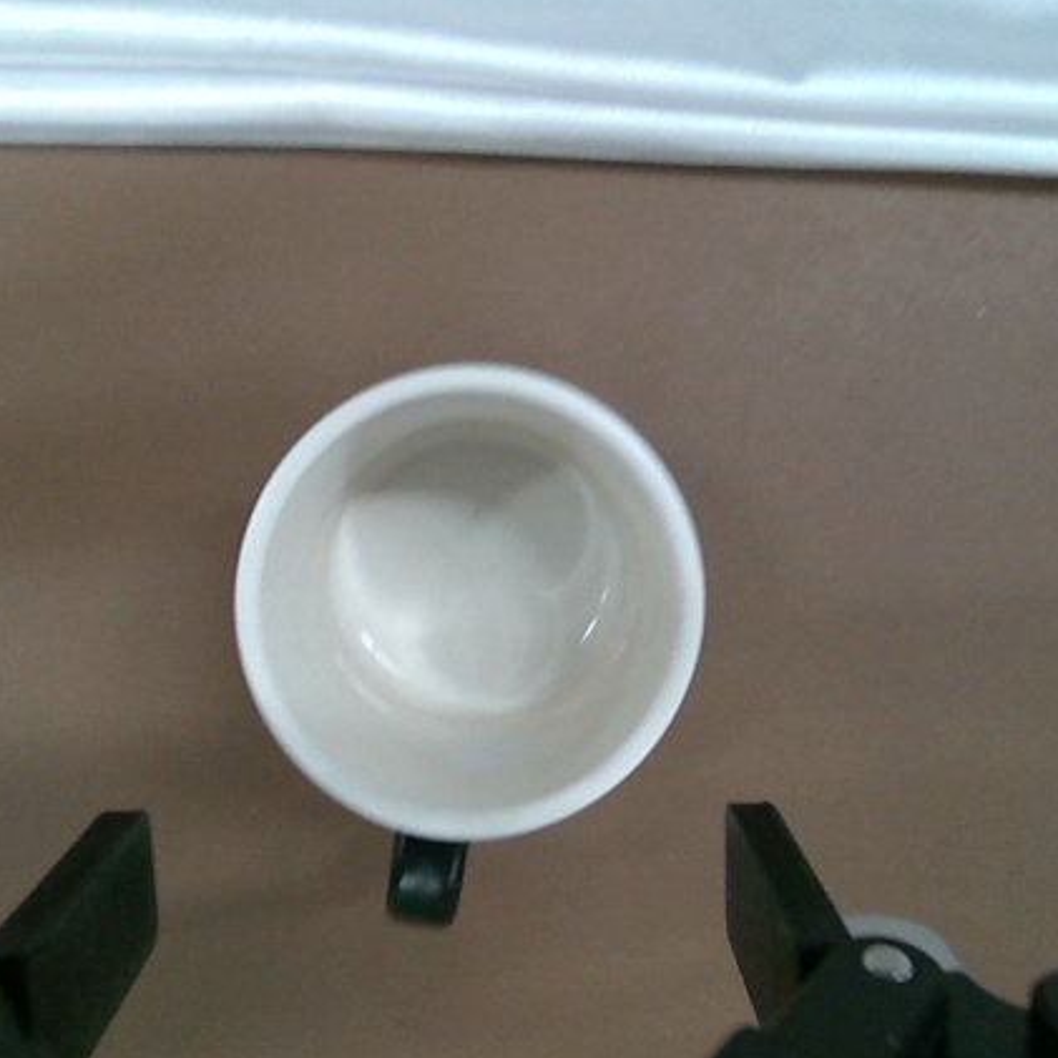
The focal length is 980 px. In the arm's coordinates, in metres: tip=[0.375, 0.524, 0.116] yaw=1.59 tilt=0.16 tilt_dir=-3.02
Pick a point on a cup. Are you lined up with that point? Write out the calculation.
Cup: at (471, 569)
Going straight down, the gripper lands at: (469, 714)
Error right in the picture ≈ 0.001 m
Error up in the picture ≈ 0.037 m
Picture right, in the arm's axes = (cos(yaw), sin(yaw)) = (cos(1.59), sin(1.59)) = (-0.019, 1.000)
Picture up, in the arm's axes = (-sin(yaw), cos(yaw)) = (-1.000, -0.019)
Move = error right * picture right + error up * picture up = 0.001 * (-0.019, 1.000) + 0.037 * (-1.000, -0.019) = (-0.037, 0.000) m
Target = tip + move = (0.375, 0.524) + (-0.037, 0.000) = (0.338, 0.524) m
Length of the move = sqrt((-0.037)^2 + 0.000^2) = 0.037 m
Lined up (within 0.02 m)? 0.037 >= 0.02, so no
